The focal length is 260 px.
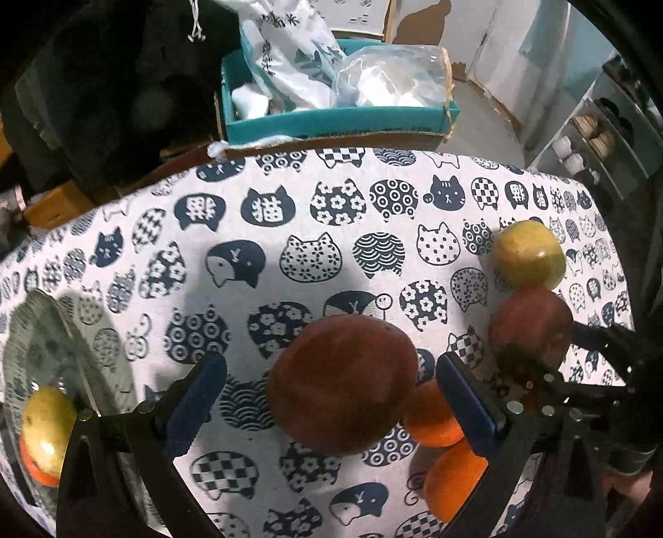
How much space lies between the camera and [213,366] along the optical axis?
94 mm

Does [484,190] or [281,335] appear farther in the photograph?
[484,190]

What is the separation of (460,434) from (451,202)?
0.182 meters

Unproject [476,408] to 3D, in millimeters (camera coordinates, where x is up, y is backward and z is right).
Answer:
(-44, -68, 50)

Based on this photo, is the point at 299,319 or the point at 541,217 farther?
the point at 541,217

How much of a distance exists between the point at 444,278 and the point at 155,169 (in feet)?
2.216

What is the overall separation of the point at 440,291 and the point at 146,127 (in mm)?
563

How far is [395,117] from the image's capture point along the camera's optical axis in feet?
0.932

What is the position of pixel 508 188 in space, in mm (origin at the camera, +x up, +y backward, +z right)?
(98, -210, 191)

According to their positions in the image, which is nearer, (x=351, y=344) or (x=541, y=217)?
(x=351, y=344)

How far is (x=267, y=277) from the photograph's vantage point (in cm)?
16.0

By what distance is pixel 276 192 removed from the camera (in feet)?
0.576

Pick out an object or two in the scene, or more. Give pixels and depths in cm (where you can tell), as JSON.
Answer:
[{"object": "clear glass dish", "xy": [46, 331]}, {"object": "teal cardboard box", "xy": [332, 120], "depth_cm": 26.9}]

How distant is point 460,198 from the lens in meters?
0.200

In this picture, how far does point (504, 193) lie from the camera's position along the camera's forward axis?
21.0 centimetres

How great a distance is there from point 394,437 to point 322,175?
193 mm

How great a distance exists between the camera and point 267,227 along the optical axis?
169mm

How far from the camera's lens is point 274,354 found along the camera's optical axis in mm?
142
